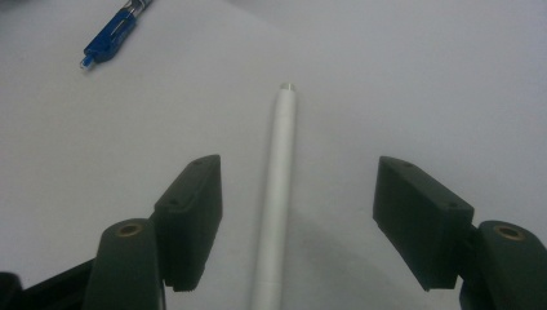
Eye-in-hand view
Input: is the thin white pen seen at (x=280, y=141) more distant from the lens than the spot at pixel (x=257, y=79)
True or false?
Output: False
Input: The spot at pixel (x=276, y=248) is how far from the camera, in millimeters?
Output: Approx. 135 mm
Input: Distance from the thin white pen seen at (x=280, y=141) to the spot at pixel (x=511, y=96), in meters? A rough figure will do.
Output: Approx. 0.17 m
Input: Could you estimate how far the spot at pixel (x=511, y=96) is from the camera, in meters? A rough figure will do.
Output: Approx. 0.19 m
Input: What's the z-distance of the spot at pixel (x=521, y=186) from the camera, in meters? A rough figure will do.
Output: Approx. 0.16 m
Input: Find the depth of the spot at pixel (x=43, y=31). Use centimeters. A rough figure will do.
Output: Approx. 22 cm
